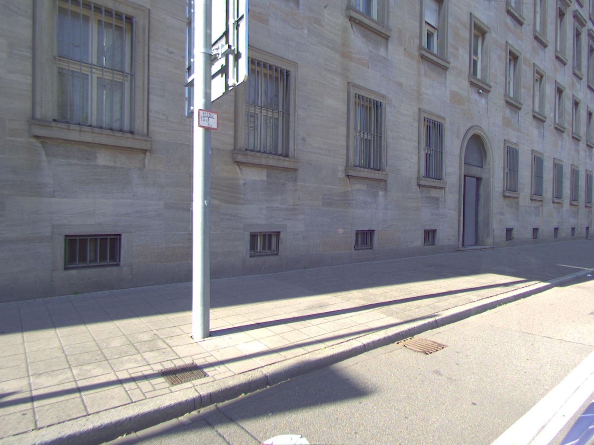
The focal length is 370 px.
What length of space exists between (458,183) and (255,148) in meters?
8.76

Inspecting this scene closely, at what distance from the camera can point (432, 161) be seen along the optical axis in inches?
509

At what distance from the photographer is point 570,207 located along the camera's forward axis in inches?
860

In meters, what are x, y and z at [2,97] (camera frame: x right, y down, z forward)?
(-4.20, -1.72, 5.38)

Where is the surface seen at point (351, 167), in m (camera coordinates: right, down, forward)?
(1.45, -1.39, 9.68)

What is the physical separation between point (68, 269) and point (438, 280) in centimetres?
691

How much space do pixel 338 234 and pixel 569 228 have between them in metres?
19.6

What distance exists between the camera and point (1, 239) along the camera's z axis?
17.7 ft

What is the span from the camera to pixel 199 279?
717cm

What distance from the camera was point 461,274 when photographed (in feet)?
28.7

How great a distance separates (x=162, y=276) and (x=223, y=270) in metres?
1.22

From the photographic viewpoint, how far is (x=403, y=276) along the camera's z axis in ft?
26.7

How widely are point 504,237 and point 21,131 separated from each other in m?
16.9

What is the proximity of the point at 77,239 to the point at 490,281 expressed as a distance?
8131 mm

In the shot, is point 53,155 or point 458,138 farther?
point 458,138

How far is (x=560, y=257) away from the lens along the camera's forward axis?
41.4 feet

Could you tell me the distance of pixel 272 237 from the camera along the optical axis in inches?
330

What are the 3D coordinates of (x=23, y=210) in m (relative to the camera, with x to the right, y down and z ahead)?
(-4.01, -0.18, 5.56)

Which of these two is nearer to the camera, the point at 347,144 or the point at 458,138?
the point at 347,144

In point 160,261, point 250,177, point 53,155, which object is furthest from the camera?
point 250,177

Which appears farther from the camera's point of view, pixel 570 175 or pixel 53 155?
pixel 570 175

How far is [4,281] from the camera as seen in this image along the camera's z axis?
541 cm

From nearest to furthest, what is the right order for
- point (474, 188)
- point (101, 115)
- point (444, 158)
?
point (101, 115) → point (444, 158) → point (474, 188)
